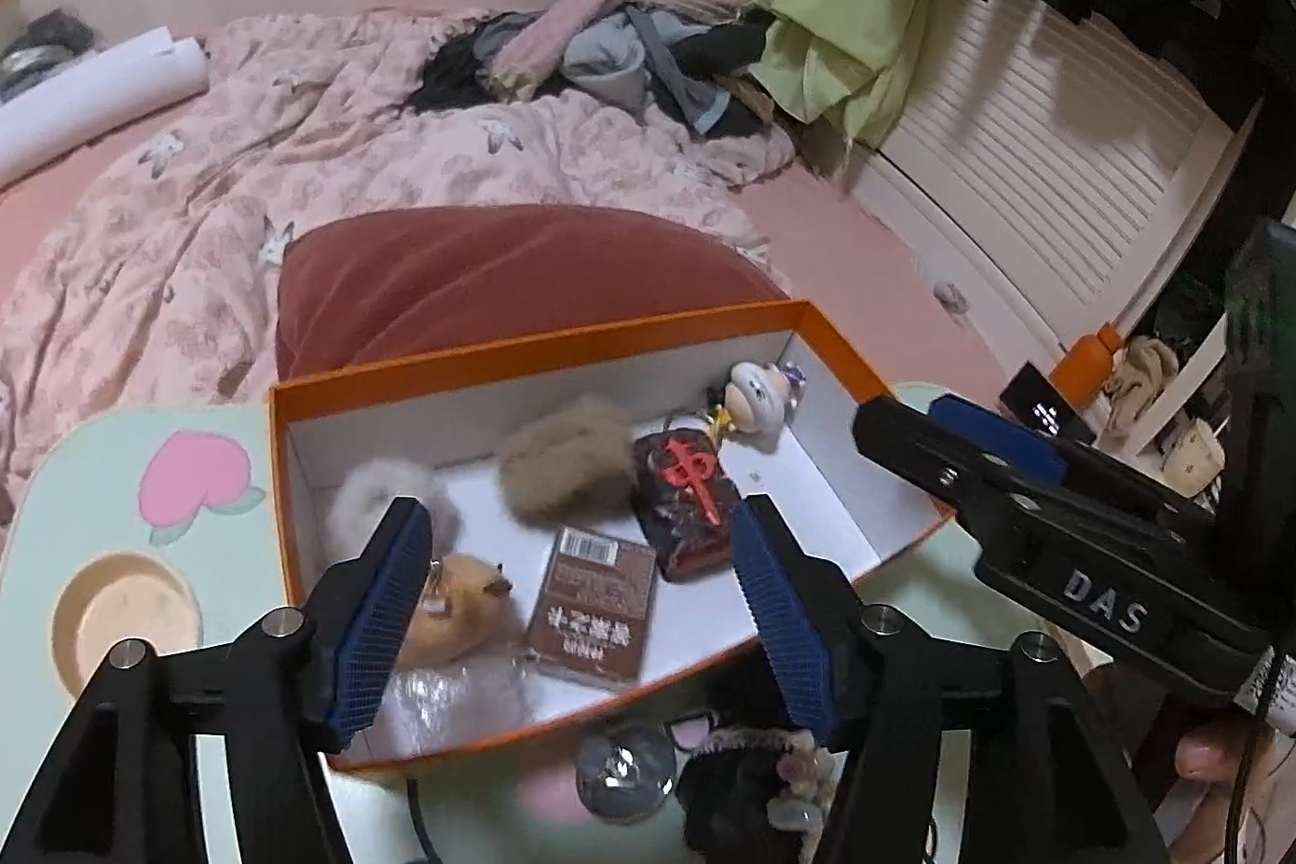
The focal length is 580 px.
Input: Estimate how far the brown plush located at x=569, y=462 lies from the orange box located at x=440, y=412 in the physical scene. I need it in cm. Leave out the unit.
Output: 5.1
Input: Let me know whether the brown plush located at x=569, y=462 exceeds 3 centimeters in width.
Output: yes
